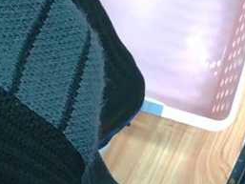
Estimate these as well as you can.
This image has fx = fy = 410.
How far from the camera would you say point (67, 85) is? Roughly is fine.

4 in.

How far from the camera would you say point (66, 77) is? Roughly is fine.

4 in.

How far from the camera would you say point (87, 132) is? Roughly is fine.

4 in.

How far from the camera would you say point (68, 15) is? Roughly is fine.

4 in.

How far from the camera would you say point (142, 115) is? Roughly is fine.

19 in.

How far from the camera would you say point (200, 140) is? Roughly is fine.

19 in.

